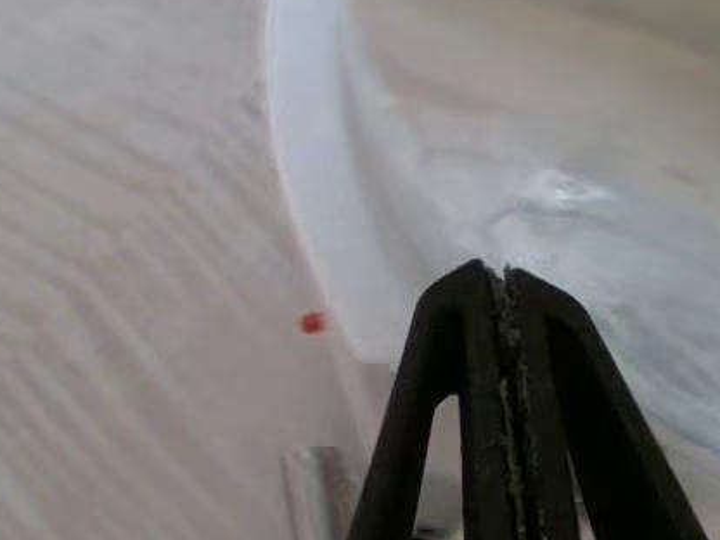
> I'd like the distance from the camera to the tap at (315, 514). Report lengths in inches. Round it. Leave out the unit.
15
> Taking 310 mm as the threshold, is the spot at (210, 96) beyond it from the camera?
yes
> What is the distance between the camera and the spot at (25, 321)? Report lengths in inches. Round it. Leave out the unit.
16
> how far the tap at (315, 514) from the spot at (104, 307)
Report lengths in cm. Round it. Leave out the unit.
11
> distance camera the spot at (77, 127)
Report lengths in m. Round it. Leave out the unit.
0.44
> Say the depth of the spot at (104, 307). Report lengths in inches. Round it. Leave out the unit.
16
